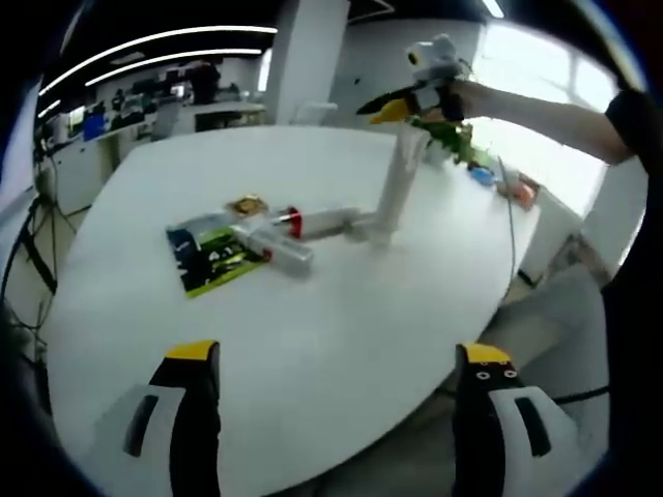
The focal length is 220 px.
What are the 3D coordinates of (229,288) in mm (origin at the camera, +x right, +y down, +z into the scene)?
(-125, 48, 233)

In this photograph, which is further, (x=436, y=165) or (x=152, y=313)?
(x=436, y=165)

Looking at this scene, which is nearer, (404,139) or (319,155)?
(404,139)

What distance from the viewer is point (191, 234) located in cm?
27.8

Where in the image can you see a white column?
(306,52)

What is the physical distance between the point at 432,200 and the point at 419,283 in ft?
1.16

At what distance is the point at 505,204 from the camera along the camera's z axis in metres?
0.81

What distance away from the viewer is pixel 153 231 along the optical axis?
27.0 cm

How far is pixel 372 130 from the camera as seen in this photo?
290.7cm

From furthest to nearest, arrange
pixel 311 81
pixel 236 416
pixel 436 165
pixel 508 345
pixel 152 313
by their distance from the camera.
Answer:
pixel 311 81 > pixel 436 165 > pixel 508 345 > pixel 152 313 > pixel 236 416

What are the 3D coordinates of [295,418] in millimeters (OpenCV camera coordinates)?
(-35, 144, 142)

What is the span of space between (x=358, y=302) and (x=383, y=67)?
11.188ft

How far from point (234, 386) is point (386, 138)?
145.7 centimetres

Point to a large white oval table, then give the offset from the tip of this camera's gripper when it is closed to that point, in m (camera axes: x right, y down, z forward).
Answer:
(342, 342), offset (0.008, 0.046, 0.087)

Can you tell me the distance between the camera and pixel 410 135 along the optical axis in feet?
0.78

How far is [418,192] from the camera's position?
0.59 meters

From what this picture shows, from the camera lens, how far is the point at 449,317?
256 millimetres

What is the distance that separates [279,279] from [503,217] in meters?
0.80

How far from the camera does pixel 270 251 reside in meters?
0.27

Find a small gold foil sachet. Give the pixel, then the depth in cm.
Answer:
[244,207], 36.0 cm

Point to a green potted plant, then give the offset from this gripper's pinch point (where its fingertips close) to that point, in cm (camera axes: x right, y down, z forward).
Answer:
(456, 140), offset (54.1, -53.4, 67.9)
